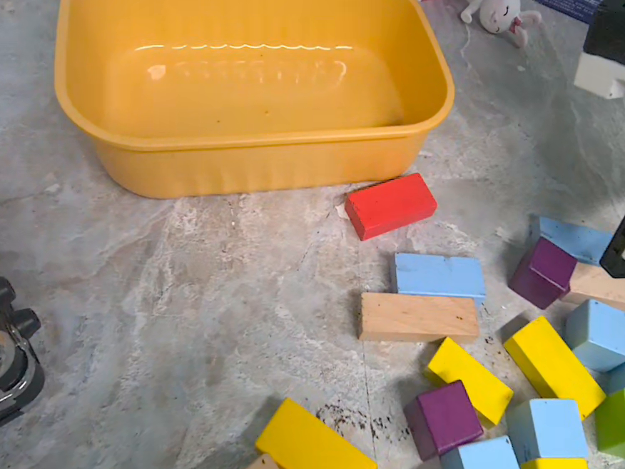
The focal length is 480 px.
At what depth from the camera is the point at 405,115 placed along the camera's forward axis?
0.388 m

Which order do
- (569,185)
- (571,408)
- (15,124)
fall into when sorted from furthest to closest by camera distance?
(569,185)
(15,124)
(571,408)

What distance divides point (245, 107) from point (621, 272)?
28.6cm

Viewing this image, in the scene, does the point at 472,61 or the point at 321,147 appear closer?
the point at 321,147

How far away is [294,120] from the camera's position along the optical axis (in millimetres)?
379

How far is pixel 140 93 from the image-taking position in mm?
373

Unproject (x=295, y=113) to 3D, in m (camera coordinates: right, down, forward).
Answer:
(-0.011, -0.088, 0.383)

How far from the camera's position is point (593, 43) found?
0.265 meters

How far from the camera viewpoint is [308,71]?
1.336 feet

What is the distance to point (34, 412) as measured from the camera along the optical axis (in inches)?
10.35

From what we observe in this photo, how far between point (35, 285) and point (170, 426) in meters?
0.112

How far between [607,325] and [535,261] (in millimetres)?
58

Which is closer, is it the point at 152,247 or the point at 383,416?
the point at 383,416

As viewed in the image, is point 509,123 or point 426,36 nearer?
point 426,36

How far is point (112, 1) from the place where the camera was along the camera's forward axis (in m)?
0.358

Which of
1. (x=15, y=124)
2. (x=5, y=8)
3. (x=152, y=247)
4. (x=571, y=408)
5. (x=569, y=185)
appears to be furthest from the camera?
(x=5, y=8)

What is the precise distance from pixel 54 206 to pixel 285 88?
18.1 cm

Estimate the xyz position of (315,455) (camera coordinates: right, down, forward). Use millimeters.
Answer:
(3, 107, 248)

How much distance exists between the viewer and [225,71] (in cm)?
39.6

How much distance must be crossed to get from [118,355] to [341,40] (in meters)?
0.290

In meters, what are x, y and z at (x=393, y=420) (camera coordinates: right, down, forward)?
(0.048, 0.102, 0.274)

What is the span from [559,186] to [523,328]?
13.5 cm

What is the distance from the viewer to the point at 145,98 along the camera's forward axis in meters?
0.372
